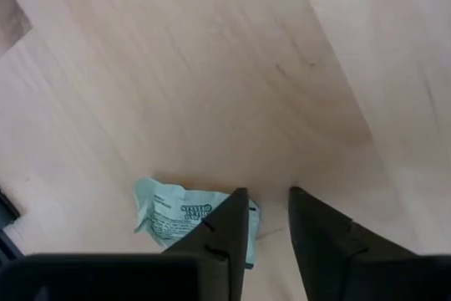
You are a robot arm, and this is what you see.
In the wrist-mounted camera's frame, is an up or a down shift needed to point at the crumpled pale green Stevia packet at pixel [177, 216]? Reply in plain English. Down in the wrist-cam view.
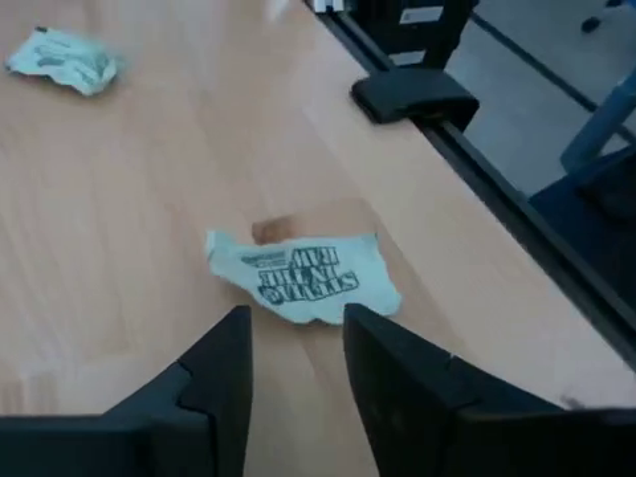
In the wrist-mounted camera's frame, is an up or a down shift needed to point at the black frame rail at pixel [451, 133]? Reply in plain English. Up in the wrist-cam view.
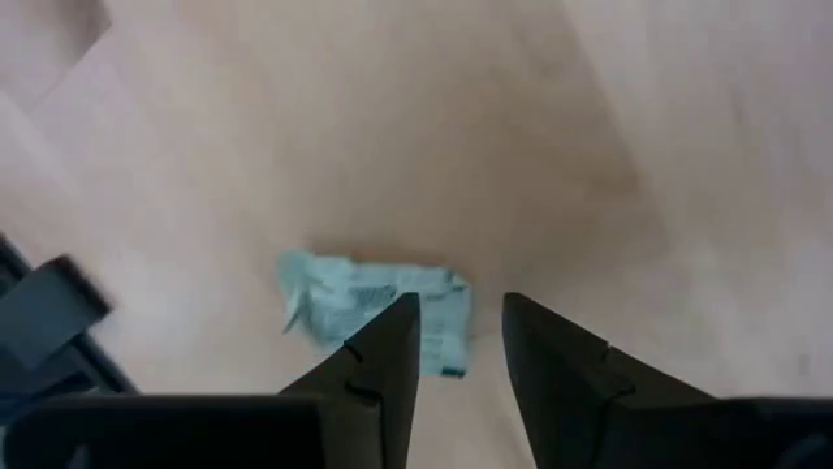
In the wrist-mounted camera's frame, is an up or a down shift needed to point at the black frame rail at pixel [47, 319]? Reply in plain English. Down in the wrist-cam view.
